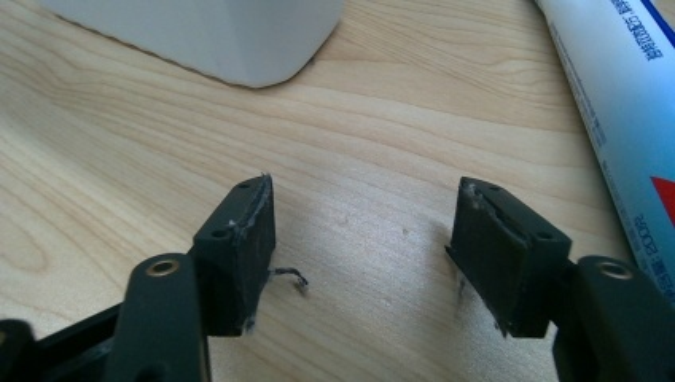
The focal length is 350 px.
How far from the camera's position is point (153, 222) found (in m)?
0.11

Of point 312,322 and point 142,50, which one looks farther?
point 142,50

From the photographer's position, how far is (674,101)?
0.10m

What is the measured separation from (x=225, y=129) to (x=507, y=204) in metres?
0.10

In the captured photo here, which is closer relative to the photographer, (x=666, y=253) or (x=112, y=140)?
(x=666, y=253)

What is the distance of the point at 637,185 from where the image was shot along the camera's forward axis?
0.322ft

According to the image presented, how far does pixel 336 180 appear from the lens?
0.393 feet

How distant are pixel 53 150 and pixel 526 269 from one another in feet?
0.51

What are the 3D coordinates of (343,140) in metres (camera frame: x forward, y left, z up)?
(0.128, -0.002, 0.018)

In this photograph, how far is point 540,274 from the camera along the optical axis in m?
0.07

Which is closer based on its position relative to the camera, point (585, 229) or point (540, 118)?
point (585, 229)

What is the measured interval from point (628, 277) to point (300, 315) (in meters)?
0.07

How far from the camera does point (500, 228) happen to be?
0.237 feet

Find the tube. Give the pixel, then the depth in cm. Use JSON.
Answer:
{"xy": [629, 120], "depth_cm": 10.4}

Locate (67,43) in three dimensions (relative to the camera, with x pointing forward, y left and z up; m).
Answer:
(0.155, 0.121, 0.066)

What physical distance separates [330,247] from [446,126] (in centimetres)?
6.5

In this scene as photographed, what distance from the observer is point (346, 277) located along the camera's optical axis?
0.10 m

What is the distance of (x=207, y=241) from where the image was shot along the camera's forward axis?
6.5cm
